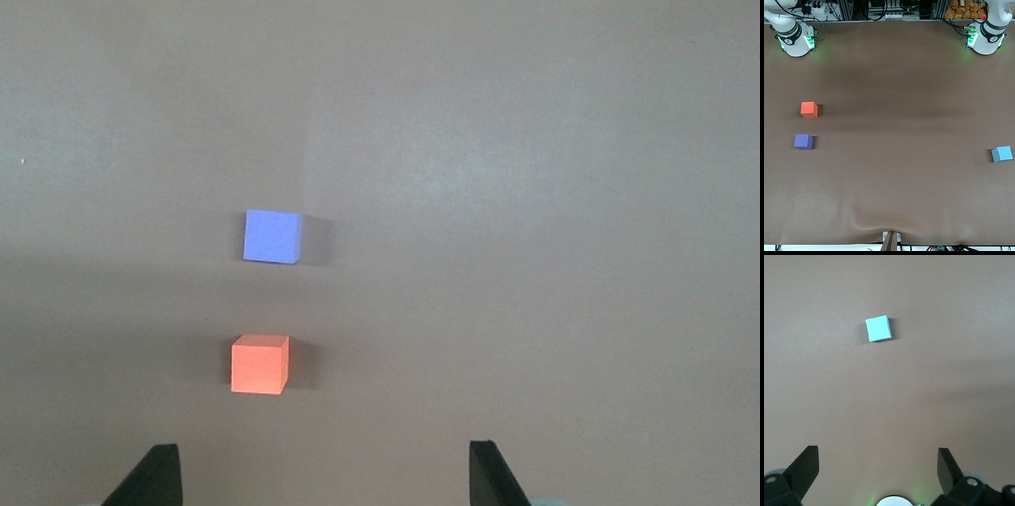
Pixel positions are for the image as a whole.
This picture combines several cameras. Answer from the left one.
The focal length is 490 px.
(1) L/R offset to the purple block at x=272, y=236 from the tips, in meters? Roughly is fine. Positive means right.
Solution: -0.09
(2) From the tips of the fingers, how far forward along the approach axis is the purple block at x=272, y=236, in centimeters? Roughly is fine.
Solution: 42
